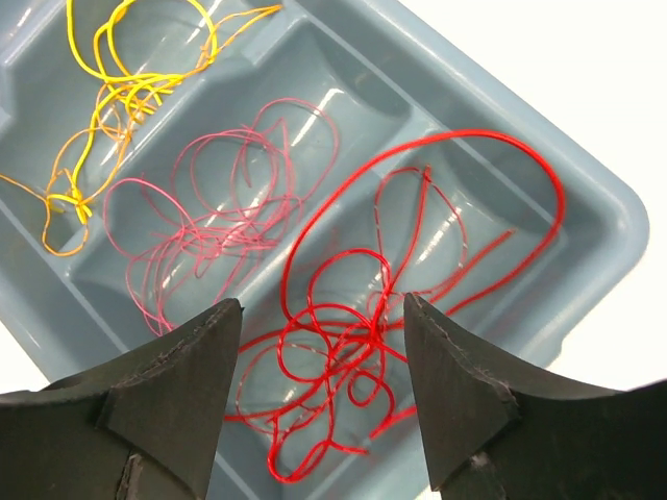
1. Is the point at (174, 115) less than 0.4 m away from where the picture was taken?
yes
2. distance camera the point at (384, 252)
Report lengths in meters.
The depth is 0.294 m.
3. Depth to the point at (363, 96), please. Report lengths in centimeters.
About 30.3 cm.
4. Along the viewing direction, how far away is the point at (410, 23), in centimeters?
Estimated at 22.6 cm.
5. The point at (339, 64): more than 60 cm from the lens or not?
no
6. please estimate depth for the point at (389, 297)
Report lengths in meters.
Depth: 0.295 m.
